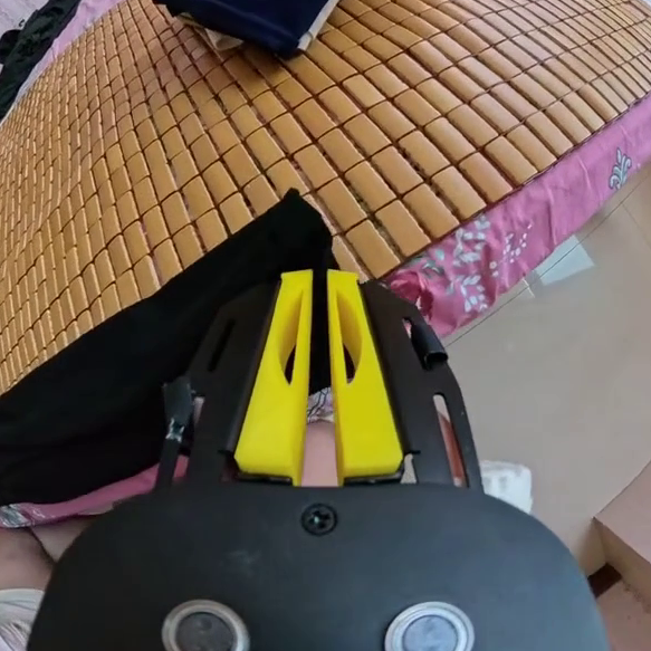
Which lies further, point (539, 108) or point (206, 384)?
point (539, 108)

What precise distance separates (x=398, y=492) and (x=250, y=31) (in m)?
0.313

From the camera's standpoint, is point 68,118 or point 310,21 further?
point 68,118

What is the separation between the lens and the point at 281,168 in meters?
0.215

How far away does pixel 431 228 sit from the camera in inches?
7.41

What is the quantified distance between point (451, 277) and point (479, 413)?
1.829 feet

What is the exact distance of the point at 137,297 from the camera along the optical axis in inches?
9.27

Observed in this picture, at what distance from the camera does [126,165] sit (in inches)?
9.99

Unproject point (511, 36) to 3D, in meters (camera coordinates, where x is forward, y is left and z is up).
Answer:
(0.174, -0.177, 0.254)

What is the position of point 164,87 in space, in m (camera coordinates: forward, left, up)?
(0.256, 0.184, 0.261)

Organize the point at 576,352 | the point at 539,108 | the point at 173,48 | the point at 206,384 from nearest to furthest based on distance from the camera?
the point at 206,384
the point at 539,108
the point at 173,48
the point at 576,352

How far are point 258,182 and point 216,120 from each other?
9.1cm

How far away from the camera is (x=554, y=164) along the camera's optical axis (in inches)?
6.71

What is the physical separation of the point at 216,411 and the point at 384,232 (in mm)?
164

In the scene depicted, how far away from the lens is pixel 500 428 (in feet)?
2.050

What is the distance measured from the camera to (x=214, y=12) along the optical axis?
17.3 centimetres

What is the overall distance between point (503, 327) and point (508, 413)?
192 mm

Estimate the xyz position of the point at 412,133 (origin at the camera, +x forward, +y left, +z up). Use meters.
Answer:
(0.194, -0.065, 0.138)

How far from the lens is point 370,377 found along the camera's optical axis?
0.079 m

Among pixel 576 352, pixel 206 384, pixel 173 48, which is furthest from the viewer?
pixel 576 352

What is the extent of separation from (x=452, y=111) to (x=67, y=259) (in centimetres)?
39.9

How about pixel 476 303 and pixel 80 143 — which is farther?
pixel 80 143

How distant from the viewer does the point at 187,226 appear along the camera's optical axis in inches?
9.09
